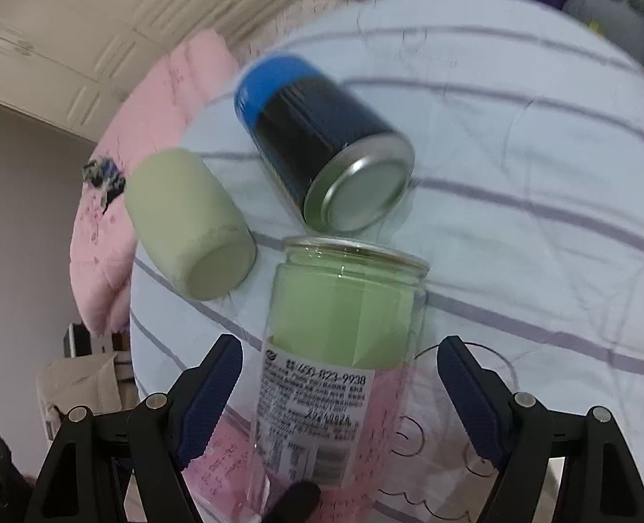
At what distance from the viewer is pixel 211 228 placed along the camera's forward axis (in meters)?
0.166

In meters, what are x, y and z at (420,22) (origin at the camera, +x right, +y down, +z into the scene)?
(0.072, -0.184, 0.169)

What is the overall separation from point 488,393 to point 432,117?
0.492ft

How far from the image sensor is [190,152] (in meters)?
0.206

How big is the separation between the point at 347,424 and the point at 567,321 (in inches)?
4.25

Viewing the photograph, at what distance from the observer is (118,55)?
1094 mm

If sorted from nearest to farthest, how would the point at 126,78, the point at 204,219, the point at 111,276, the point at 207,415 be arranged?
the point at 207,415
the point at 204,219
the point at 111,276
the point at 126,78

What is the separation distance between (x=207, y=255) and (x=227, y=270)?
0.023 meters

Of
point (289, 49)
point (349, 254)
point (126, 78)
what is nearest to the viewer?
point (349, 254)

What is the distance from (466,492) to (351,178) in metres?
0.167

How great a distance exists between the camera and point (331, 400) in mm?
96

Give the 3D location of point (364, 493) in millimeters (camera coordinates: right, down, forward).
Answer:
(17, 100, 101)

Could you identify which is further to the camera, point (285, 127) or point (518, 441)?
point (285, 127)

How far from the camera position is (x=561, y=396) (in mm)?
97

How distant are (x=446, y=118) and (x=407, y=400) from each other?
0.513 ft

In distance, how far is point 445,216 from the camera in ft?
0.474

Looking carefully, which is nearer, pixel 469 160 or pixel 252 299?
pixel 469 160

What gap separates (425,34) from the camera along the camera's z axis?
0.541ft

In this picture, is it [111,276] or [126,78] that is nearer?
[111,276]

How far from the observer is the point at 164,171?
0.184 m

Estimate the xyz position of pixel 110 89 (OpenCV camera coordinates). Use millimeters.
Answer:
(-1272, -1012, 1243)

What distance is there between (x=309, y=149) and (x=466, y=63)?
0.127 meters

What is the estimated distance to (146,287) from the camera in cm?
28.2
